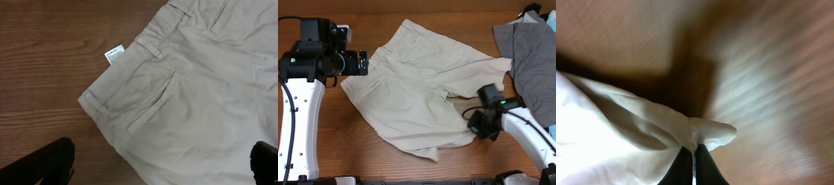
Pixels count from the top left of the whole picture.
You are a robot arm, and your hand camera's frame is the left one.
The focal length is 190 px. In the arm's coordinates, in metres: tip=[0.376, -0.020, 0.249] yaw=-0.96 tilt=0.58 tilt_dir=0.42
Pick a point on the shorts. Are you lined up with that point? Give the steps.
Shorts: at (221, 81)
Where the gripper would land: (146, 115)
Offset right in the picture ≈ 0.147 m
Offset up in the picture ≈ 0.067 m
Picture right, in the arm's axes = (cos(yaw), sin(yaw)) = (cos(-0.96), sin(-0.96)) = (0.574, -0.819)
Picture up, in the arm's axes = (-sin(yaw), cos(yaw)) = (0.819, 0.574)
Move = offset right · picture right + offset up · picture up = 0.147 · (0.574, -0.819) + 0.067 · (0.819, 0.574) = (0.139, -0.082) m
New position = tip + move = (0.376, -0.020) + (0.139, -0.082) = (0.515, -0.102) m
Length of the move = √(0.139² + (-0.082)²) = 0.161 m
Lined up (within 0.02 m)? 0.161 ≥ 0.02, so no
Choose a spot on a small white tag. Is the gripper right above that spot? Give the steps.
Small white tag: at (115, 53)
Where the gripper would land: (146, 115)
Offset right in the picture ≈ -0.061 m
Offset up in the picture ≈ 0.113 m
Picture right, in the arm's axes = (cos(yaw), sin(yaw)) = (cos(-0.96), sin(-0.96)) = (0.574, -0.819)
Picture up, in the arm's axes = (-sin(yaw), cos(yaw)) = (0.819, 0.574)
Move = offset right · picture right + offset up · picture up = -0.061 · (0.574, -0.819) + 0.113 · (0.819, 0.574) = (0.058, 0.115) m
New position = tip + move = (0.376, -0.020) + (0.058, 0.115) = (0.434, 0.095) m
Length of the move = √(0.058² + 0.115²) = 0.129 m
Lined up (within 0.02 m)? 0.129 ≥ 0.02, so no
